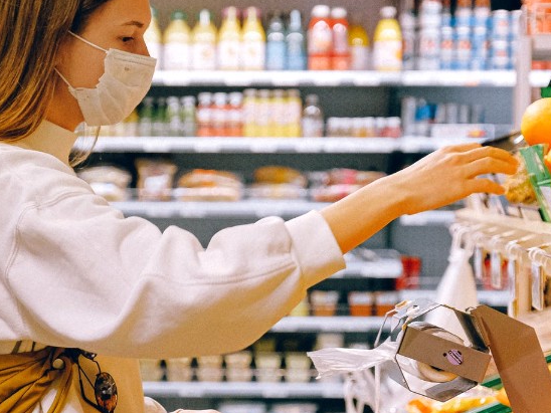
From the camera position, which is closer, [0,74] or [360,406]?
[0,74]

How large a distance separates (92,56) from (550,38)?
2.15m

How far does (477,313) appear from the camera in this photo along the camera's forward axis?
55.4 inches

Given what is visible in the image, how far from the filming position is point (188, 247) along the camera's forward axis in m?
1.02

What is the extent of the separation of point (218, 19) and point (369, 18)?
76cm

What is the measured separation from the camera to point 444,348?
1291mm

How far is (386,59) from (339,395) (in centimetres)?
156

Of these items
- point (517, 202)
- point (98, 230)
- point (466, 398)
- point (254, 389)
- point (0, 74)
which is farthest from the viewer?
point (254, 389)

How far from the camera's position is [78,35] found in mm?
1266

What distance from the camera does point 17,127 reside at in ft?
4.05

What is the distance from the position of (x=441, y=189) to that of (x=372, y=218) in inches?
3.2

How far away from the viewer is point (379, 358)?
1.35 meters

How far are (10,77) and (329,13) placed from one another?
356 cm

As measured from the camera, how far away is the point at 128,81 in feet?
4.35

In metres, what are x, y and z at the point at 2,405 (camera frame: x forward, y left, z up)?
(1.14, 0.32, -0.23)

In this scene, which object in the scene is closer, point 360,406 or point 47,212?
point 47,212

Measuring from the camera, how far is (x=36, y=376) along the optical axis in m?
1.16

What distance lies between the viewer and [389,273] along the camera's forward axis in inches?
177

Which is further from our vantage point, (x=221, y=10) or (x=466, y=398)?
(x=221, y=10)

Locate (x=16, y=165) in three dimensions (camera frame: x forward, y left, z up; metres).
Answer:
(1.12, 0.30, 0.05)

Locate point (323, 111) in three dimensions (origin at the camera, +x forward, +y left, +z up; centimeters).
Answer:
(502, -24, 49)

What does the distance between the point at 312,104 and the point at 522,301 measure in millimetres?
2446

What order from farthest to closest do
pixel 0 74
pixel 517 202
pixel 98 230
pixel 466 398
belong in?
pixel 466 398 → pixel 517 202 → pixel 0 74 → pixel 98 230
